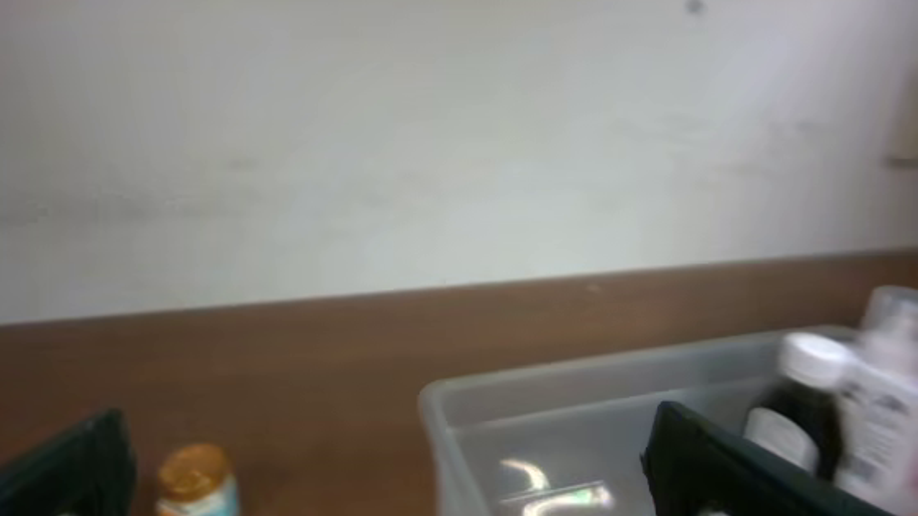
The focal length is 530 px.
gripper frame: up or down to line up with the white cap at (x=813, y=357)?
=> down
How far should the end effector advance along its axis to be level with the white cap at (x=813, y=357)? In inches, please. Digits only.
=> 7.2
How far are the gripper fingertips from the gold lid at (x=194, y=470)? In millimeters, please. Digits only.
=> 281
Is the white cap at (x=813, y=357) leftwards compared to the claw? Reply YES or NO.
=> NO
